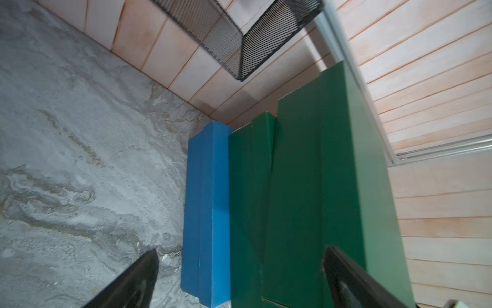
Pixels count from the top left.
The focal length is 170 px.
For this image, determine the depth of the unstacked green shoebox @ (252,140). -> 345 millimetres.
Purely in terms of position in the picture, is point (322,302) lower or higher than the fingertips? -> Lower.
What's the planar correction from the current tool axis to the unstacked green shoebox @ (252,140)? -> Right 20 millimetres and down 40 millimetres.
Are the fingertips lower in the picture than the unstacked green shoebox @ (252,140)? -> Yes.
